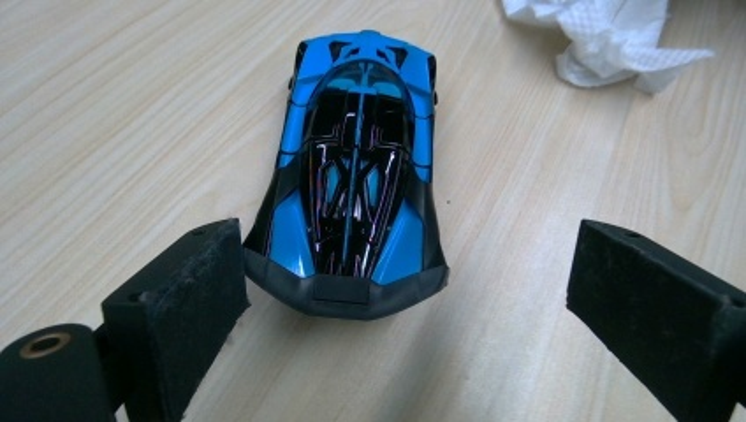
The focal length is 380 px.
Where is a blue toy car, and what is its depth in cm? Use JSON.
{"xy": [345, 259], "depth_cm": 12.7}
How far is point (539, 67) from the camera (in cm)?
21.6
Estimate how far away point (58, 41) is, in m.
0.21
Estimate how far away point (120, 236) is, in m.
0.16
